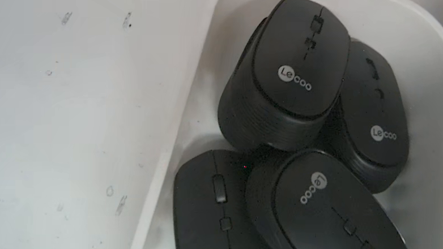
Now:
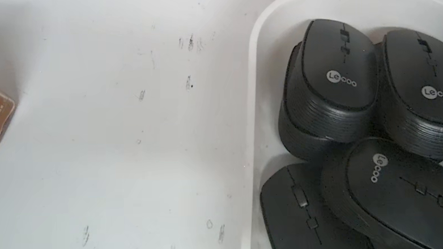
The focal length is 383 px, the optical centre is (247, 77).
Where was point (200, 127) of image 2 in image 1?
[127, 76]
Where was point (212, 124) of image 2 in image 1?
[142, 77]
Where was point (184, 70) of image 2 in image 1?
[125, 3]
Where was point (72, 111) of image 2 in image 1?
out of view
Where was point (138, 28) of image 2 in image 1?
out of view
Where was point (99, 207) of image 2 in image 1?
out of view
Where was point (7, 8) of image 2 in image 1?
out of view
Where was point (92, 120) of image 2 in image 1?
out of view
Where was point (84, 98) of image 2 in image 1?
out of view
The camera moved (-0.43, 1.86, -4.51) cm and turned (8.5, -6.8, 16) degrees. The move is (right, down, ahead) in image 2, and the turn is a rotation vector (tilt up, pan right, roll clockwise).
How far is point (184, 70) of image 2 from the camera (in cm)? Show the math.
In image 1: (125, 3)
Lens distortion: small, but non-square pixels can throw off triangulation
Depth by eye: about 33.3 cm
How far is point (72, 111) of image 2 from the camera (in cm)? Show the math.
In image 1: out of view, so can't triangulate
Depth by eye: about 32.0 cm
